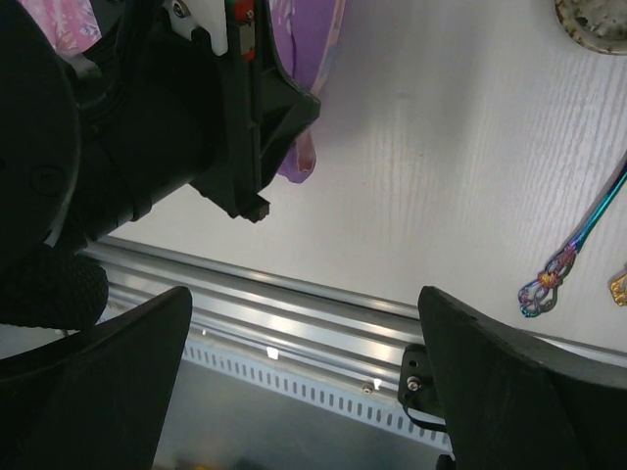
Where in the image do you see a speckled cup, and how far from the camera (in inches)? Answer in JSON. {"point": [593, 20], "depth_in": 8.4}
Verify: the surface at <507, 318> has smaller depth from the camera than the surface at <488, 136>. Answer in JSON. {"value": false}
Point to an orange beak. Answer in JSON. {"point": null}
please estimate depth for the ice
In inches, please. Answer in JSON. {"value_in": null}
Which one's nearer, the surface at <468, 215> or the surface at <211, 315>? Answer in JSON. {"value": "surface at <468, 215>"}
